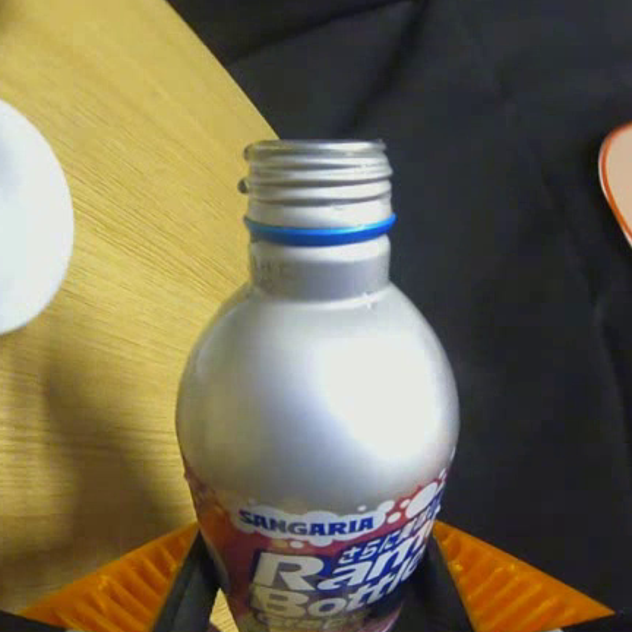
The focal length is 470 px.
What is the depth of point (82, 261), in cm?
24.4
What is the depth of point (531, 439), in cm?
38.1
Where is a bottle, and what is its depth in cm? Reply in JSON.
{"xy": [316, 392], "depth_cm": 7.7}
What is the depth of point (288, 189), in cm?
7.4
